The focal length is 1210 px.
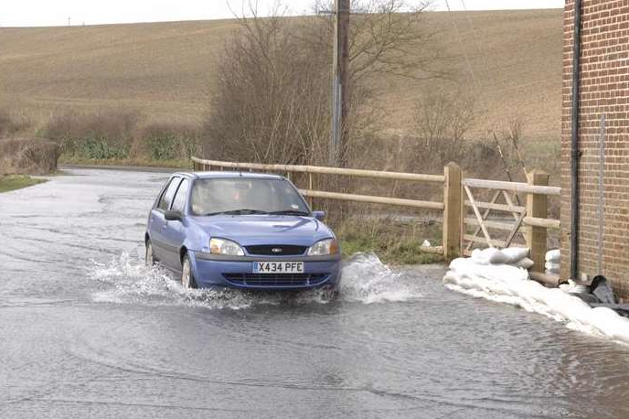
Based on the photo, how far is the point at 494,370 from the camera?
9.13 meters

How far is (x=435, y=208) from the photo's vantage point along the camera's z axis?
58.0 feet

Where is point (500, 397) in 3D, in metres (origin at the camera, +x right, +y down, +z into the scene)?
(1.25, 1.26, 8.10)

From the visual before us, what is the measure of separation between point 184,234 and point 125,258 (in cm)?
377

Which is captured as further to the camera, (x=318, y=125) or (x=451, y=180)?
(x=318, y=125)

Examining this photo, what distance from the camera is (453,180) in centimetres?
1757

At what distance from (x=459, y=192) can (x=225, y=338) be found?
25.6 ft

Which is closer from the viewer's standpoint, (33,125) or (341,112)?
(341,112)

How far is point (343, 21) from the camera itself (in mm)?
22631

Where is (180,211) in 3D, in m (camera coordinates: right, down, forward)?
(-1.57, 0.03, 14.10)

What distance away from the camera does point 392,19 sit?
42.0m

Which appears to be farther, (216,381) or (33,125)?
(33,125)

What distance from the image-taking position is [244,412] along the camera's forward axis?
757cm

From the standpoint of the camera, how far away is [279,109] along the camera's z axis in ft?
86.1

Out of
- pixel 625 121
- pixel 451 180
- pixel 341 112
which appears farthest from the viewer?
pixel 341 112

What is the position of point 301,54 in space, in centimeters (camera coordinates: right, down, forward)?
(-34, -394, 3069)

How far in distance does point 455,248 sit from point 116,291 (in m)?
5.83

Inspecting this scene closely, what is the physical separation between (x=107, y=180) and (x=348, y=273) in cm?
2906

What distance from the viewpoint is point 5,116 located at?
65289mm

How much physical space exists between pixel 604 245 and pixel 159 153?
166ft

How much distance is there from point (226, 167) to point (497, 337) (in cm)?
1571

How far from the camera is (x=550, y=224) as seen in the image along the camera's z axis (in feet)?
49.1

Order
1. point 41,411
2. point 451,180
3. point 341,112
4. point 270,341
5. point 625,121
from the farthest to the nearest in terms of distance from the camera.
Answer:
1. point 341,112
2. point 451,180
3. point 625,121
4. point 270,341
5. point 41,411
